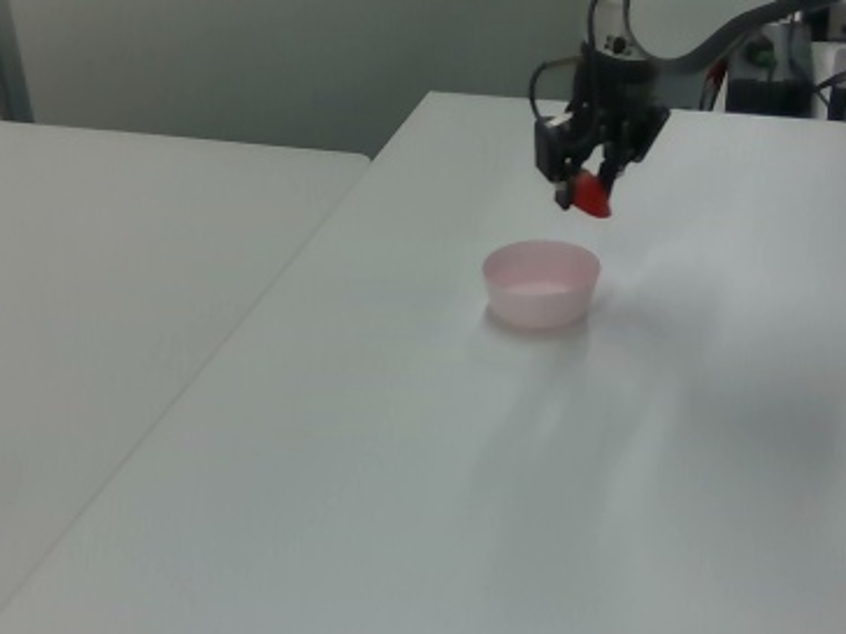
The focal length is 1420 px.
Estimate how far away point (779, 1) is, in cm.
104.3
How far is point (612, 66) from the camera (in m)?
1.256
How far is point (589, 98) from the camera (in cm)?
128.8
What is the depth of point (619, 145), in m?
1.345
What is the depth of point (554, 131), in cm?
130.1
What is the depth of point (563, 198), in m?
1.381
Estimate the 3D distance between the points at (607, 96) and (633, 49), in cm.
5.4
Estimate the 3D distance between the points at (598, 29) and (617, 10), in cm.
2.7
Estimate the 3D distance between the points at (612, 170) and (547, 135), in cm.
10.7
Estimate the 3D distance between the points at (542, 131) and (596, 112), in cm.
5.1
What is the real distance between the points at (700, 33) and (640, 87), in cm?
18.9
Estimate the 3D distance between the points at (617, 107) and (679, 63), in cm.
17.1
